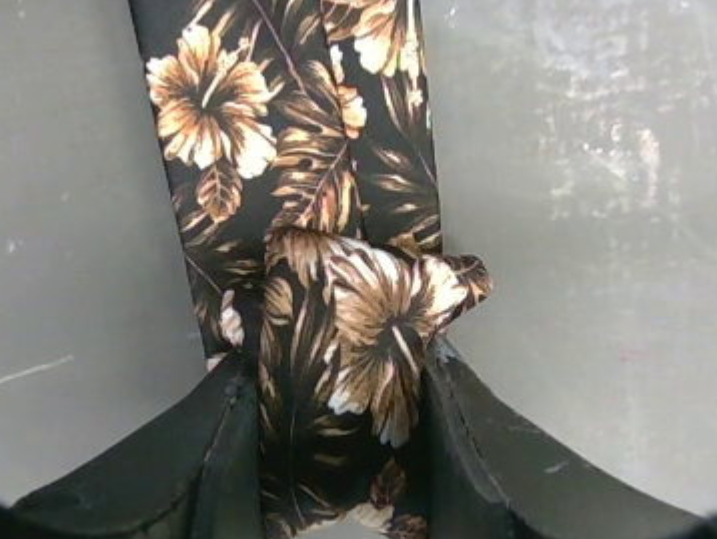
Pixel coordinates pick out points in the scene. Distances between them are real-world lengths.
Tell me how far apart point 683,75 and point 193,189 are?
88 millimetres

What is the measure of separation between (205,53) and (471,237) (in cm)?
5.8

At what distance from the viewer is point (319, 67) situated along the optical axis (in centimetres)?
13.3

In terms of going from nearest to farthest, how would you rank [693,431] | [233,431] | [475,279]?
[233,431] < [475,279] < [693,431]

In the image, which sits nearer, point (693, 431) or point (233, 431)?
point (233, 431)

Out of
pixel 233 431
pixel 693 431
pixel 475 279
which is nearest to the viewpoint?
pixel 233 431

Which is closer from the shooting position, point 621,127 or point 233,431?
point 233,431

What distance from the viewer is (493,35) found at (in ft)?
0.445

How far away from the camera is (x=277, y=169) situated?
138 mm

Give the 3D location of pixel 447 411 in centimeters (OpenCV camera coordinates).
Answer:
(1.2, 1.9, 10.5)

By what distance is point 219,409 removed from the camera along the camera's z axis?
104 mm

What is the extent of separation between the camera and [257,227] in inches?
5.58

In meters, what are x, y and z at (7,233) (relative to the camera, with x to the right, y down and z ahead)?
(-0.069, -0.007, 0.152)

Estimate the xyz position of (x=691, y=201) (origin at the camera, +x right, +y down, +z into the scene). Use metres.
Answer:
(0.060, -0.012, 0.141)

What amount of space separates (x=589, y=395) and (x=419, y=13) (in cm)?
7.9

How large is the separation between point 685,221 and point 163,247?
9.8 cm

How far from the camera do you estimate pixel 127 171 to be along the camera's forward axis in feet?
0.482

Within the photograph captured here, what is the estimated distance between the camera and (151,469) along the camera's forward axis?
0.275 feet

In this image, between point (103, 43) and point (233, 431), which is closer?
point (233, 431)

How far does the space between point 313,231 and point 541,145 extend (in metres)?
0.044

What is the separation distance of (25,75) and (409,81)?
7.2 centimetres

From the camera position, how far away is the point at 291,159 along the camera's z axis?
0.137 m

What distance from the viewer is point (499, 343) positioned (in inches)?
5.95
